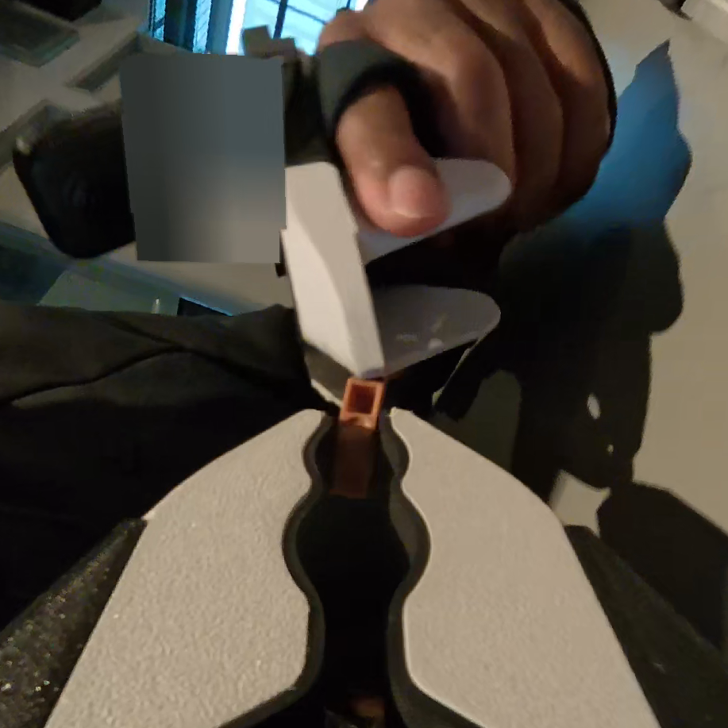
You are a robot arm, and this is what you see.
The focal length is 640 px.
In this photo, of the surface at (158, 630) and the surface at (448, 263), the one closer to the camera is the surface at (158, 630).
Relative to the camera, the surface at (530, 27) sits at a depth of twenty-one centimetres.
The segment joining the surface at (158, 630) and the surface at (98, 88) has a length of four hundred twenty-seven centimetres.
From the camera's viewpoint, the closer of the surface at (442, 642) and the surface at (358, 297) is the surface at (442, 642).
